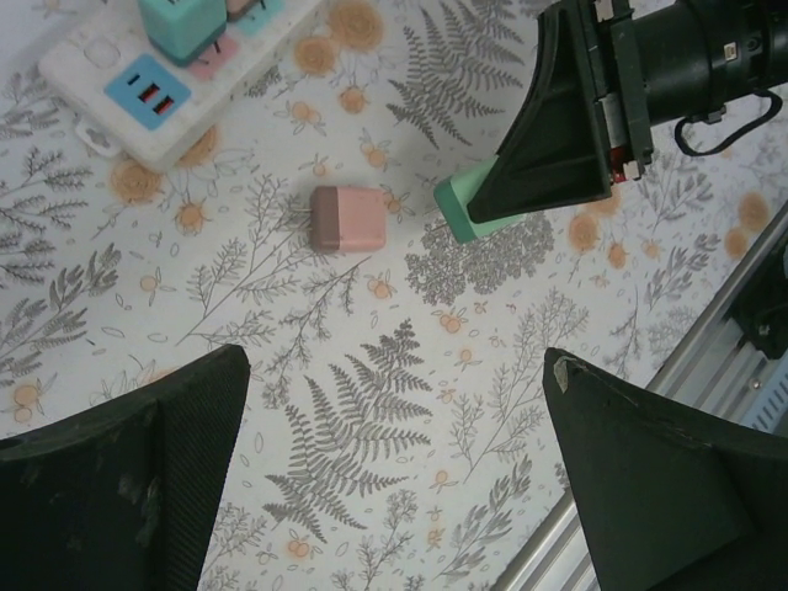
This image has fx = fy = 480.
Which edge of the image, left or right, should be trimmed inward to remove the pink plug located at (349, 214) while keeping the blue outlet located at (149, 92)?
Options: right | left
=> right
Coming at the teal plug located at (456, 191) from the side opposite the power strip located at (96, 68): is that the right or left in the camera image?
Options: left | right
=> right
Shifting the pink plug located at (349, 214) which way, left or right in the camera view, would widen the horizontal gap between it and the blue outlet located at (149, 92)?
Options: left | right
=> right
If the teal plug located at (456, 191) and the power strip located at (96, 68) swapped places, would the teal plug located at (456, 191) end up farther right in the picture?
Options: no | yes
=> no
